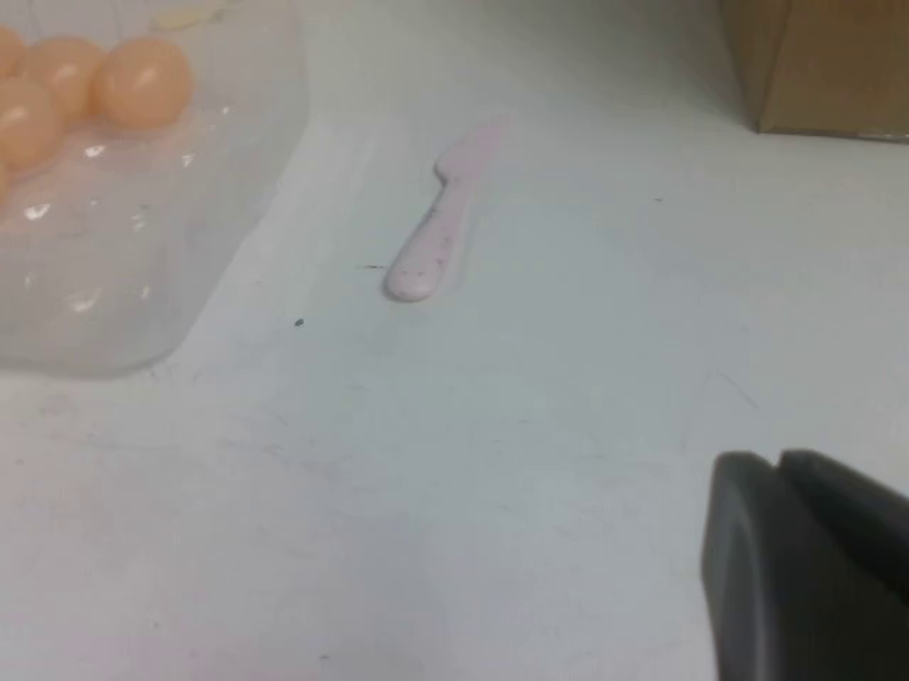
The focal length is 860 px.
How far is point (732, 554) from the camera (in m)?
0.106
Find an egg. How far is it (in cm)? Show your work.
Position in the image: (144, 81)
Edges: (143, 37), (143, 129)
Apparent size = 129 - 37 = 92 px
Real size ≈ 4.6 cm
Distance = focal length * real size / apparent size = 860 * 4.6 / 92 = 43.0 cm
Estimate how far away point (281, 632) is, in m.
0.240
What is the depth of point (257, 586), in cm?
25.1
